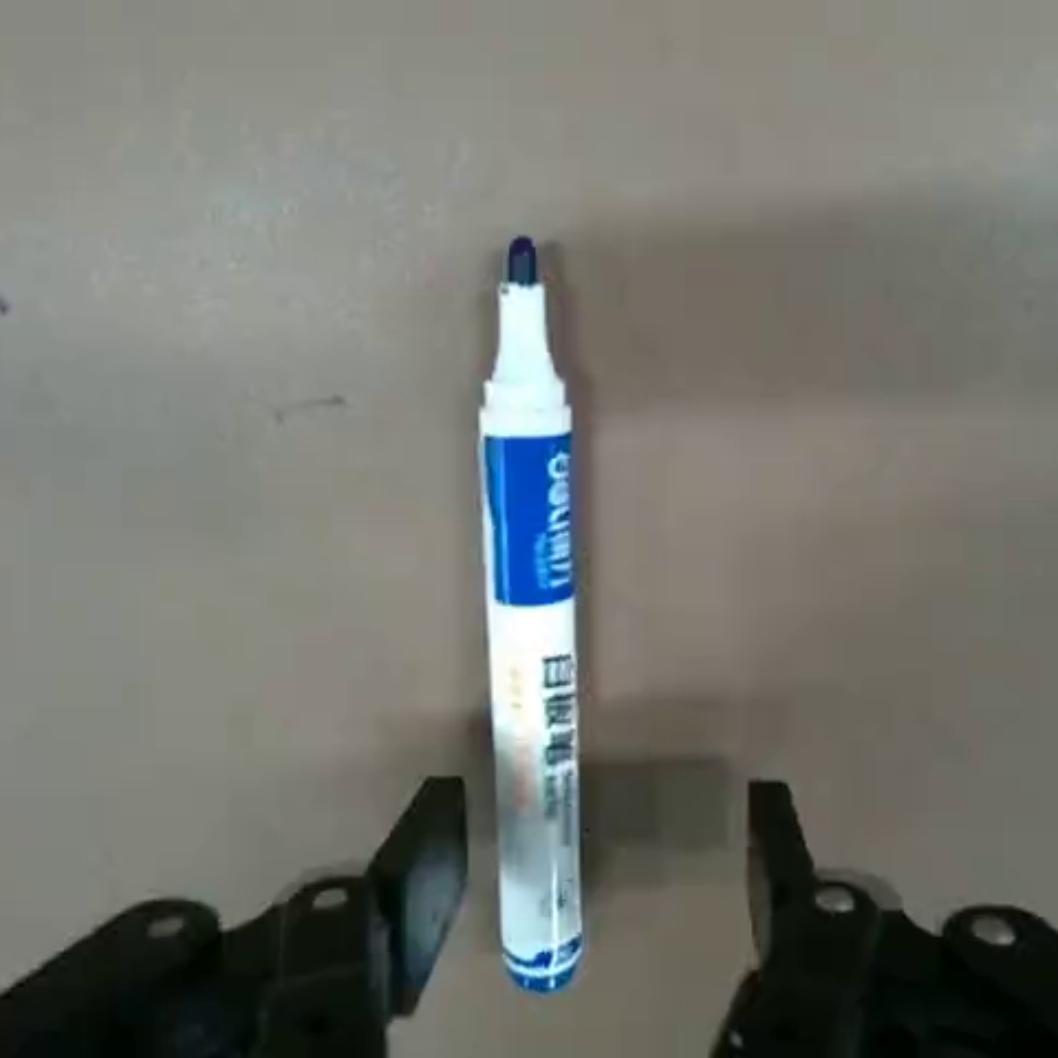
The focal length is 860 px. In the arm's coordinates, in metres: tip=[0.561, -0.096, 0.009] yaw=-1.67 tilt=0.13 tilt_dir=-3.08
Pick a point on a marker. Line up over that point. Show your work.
Marker: pixel (530, 640)
Going straight down, the gripper lands at: (610, 792)
Offset right in the picture ≈ -0.012 m
Offset up in the picture ≈ 0.037 m
Picture right, in the arm's axes = (cos(yaw), sin(yaw)) = (cos(-1.67), sin(-1.67)) = (-0.099, -0.995)
Picture up, in the arm's axes = (-sin(yaw), cos(yaw)) = (0.995, -0.099)
Move = offset right × picture right + offset up × picture up = -0.012 × (-0.099, -0.995) + 0.037 × (0.995, -0.099) = (0.038, 0.008) m
New position = tip + move = (0.561, -0.096) + (0.038, 0.008) = (0.599, -0.088) m
Length of the move = √(0.038² + 0.008²) = 0.039 m
Lined up already (within 0.02 m)? 0.039 ≥ 0.02, so no
